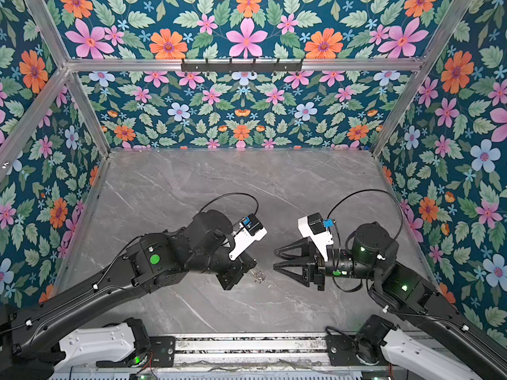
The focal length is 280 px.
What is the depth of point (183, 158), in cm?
120.7
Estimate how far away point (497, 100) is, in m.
0.713
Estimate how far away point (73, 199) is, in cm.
104.5
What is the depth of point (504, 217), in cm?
70.6
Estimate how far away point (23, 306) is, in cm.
41.4
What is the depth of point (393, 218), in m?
1.019
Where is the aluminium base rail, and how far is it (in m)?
(295, 349), 0.768 m
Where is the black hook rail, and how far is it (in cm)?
(254, 67), 93.3 cm
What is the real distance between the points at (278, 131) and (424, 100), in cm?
51.8
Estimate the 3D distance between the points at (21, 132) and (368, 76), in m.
1.096
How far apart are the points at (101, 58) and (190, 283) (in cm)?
79.1
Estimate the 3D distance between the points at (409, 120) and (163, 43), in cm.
92.2
